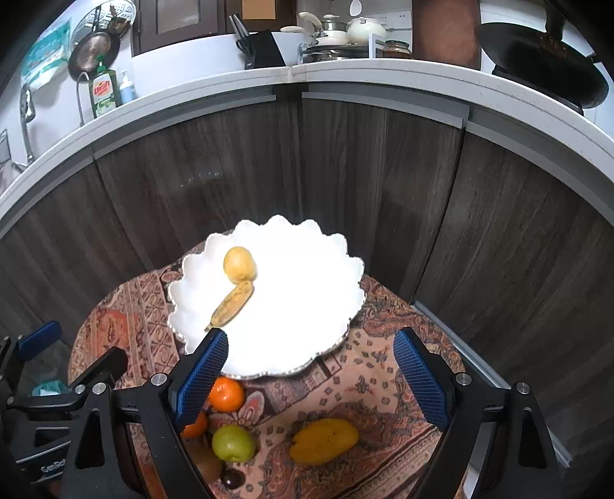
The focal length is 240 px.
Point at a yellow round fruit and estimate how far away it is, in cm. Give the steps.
Location: (240, 265)
Edge pixels: (235, 246), (242, 281)
Size in pixels = sqrt((242 - 235)**2 + (281 - 246)**2) = 36 px
True size ~ 5.8 cm
Distance = focal length * true size / size in pixels = 240 * 5.8 / 36 = 38.7 cm
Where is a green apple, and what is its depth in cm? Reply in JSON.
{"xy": [233, 444], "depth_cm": 18.4}
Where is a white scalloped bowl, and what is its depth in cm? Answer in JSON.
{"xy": [301, 307], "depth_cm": 35.8}
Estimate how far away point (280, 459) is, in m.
0.202
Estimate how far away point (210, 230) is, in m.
0.528
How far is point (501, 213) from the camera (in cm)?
20.9
